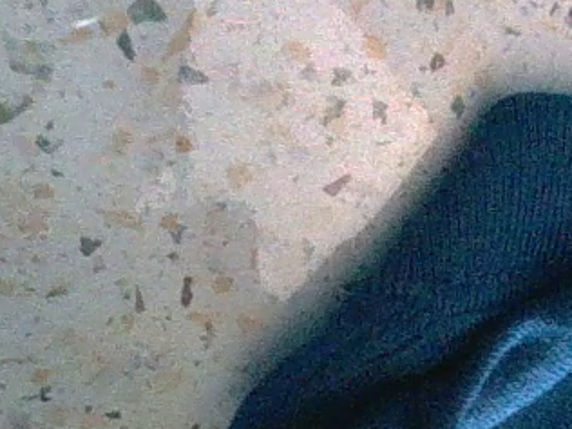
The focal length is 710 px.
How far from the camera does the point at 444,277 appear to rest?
0.08m

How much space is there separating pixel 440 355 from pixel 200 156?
36 mm

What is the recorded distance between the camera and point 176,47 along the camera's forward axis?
71 millimetres

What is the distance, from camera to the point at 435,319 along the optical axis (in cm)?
8.1

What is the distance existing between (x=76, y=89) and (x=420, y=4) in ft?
0.12

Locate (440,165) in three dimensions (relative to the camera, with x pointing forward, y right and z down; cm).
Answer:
(8.2, 1.8, -0.6)

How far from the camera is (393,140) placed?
0.08m

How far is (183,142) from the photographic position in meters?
0.07

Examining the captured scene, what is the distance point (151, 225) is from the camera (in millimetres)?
74

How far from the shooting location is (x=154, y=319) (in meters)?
0.08

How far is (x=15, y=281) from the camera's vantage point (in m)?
0.07

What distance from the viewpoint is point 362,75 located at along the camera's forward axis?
7.7 cm

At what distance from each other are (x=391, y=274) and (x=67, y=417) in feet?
0.13

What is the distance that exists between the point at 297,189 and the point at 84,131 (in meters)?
0.02

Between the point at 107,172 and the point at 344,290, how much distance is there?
3.0 cm

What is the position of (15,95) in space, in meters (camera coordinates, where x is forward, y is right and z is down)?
(0.067, -0.025, -0.011)

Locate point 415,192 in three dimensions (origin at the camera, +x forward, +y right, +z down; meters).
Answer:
(0.082, 0.015, -0.002)
